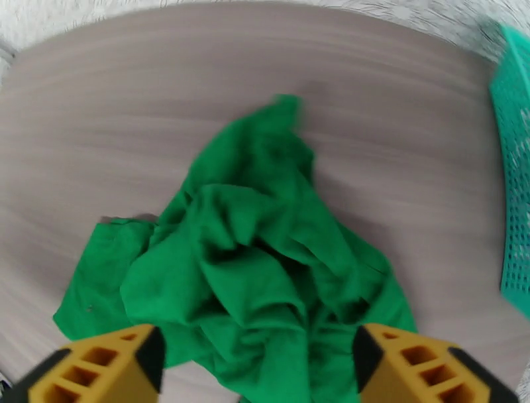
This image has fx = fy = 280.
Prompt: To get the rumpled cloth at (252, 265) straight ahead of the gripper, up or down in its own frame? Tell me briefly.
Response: It's down in the gripper's frame.

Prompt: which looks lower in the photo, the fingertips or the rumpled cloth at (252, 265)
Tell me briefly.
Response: The fingertips are lower in the photo.

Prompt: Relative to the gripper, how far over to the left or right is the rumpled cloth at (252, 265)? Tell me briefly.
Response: I'd say 0.4 in left.

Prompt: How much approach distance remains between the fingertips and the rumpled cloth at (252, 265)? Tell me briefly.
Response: Approximately 4.2 in.

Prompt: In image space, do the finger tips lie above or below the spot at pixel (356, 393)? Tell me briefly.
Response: The finger tips appear above the spot at pixel (356, 393) in the picture.

